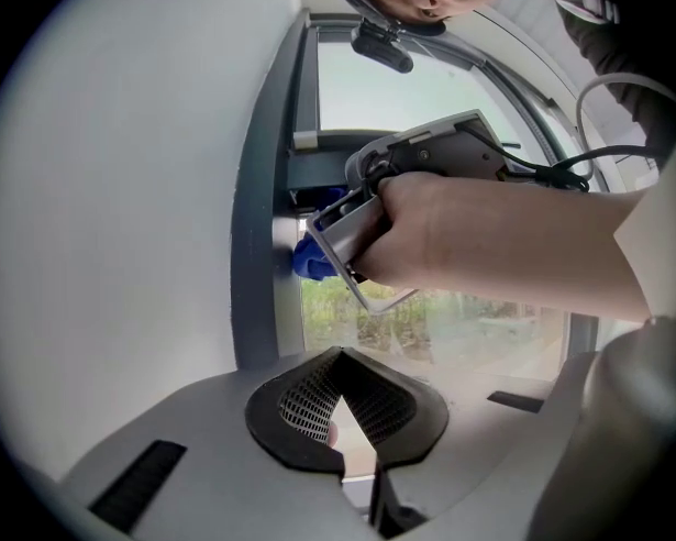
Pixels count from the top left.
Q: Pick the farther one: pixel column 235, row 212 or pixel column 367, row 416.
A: pixel column 235, row 212
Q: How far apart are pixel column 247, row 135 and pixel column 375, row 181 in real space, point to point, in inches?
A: 6.3 in
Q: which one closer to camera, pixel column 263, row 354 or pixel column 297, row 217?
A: pixel column 263, row 354
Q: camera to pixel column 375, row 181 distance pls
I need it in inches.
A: 4.7 in
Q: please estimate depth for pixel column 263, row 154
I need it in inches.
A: 5.6 in
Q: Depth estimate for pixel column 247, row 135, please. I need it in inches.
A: 5.7 in
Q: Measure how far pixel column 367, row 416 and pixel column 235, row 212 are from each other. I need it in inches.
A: 7.1 in
